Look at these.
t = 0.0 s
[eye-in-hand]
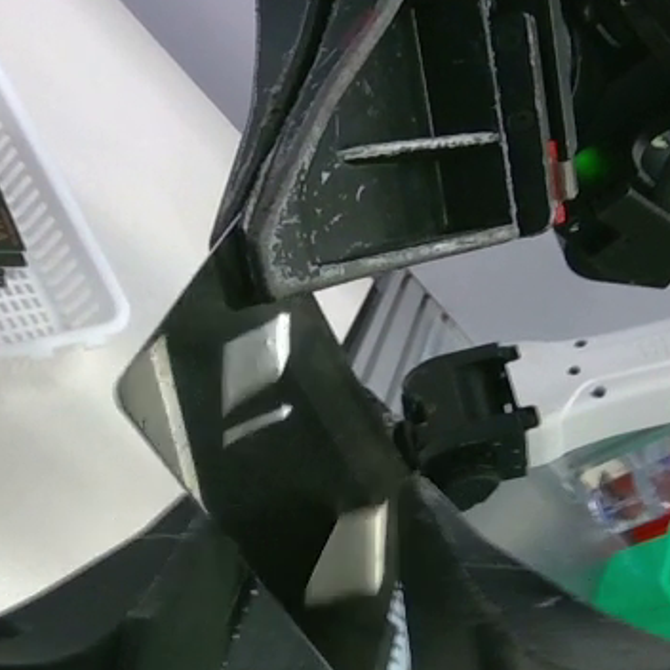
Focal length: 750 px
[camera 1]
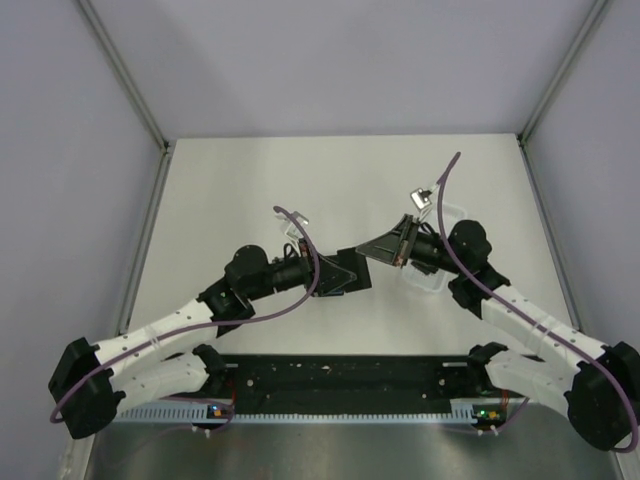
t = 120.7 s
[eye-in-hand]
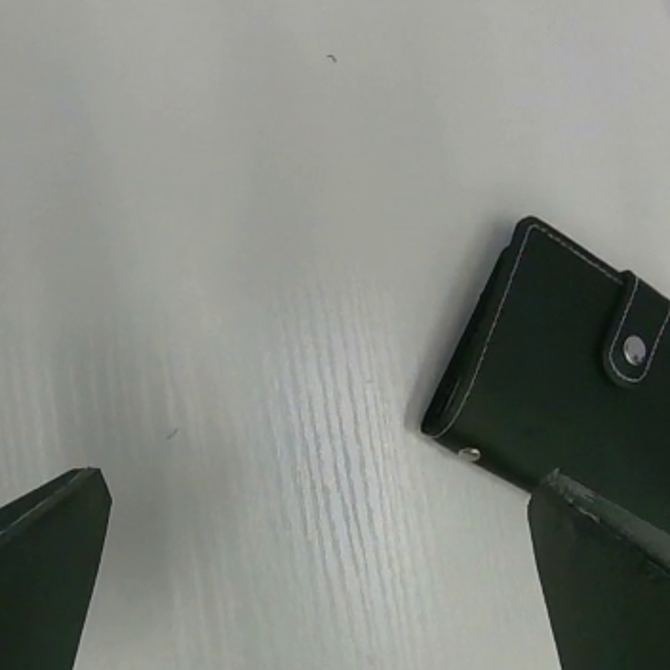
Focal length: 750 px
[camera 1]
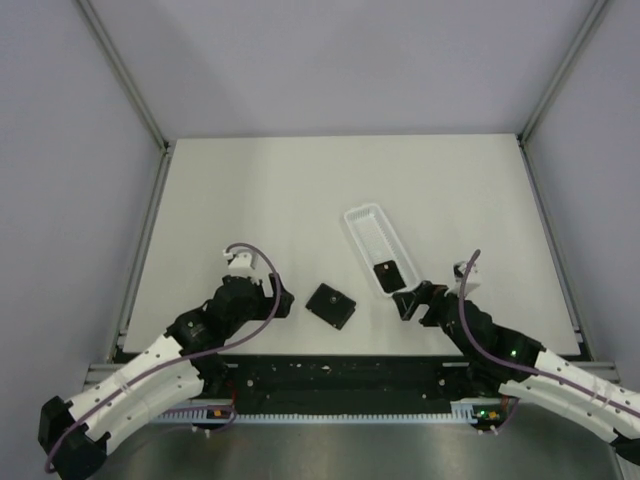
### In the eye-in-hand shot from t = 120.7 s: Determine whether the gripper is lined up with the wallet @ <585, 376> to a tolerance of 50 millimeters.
No

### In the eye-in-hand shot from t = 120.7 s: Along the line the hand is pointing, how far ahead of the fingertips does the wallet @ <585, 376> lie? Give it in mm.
About 78 millimeters

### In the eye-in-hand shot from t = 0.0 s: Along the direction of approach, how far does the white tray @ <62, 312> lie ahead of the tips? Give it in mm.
About 237 millimeters

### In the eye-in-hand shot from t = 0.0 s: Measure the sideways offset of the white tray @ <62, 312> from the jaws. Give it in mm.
Left: 149 millimeters

